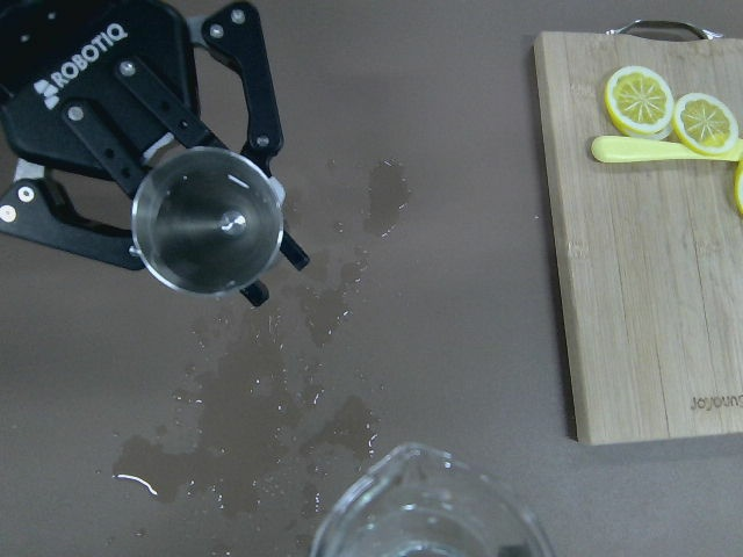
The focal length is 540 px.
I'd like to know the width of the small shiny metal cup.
4.7 centimeters

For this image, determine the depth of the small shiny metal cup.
18.2 centimeters

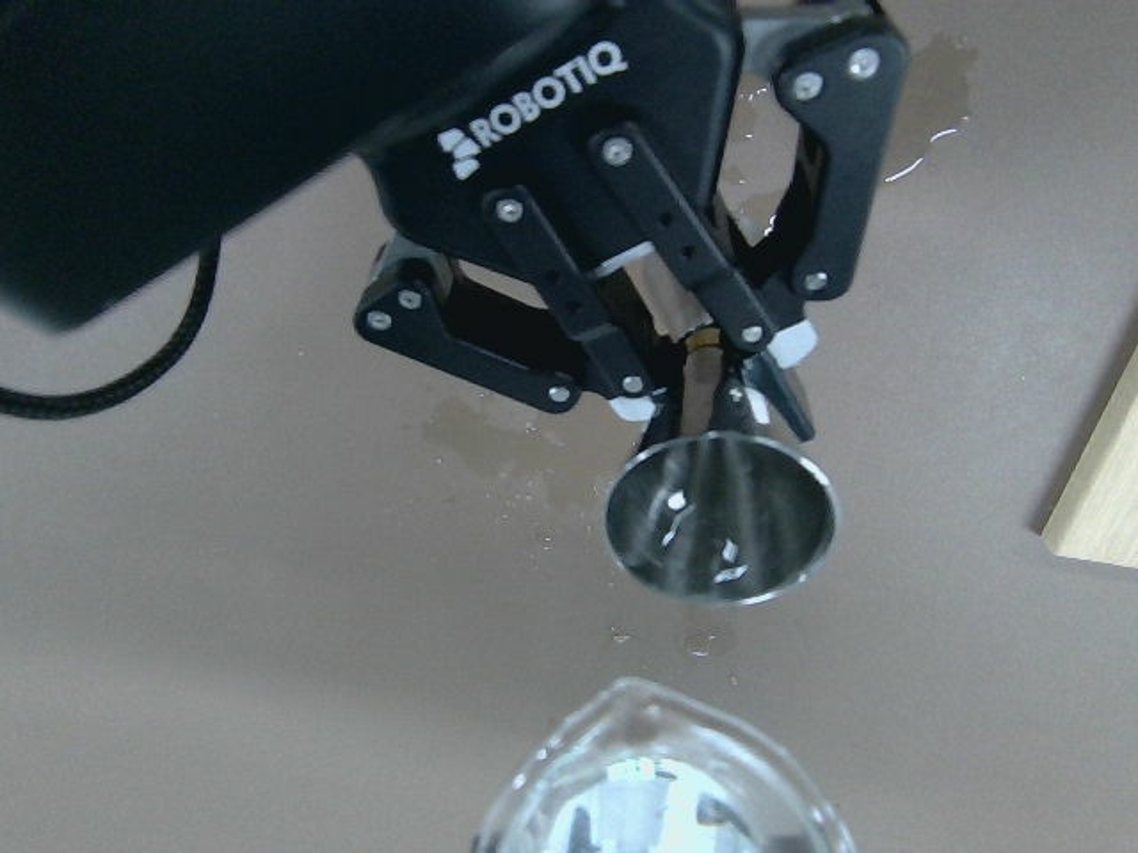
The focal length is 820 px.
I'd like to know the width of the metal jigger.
4.7 centimeters

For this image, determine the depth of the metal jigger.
17.9 centimeters

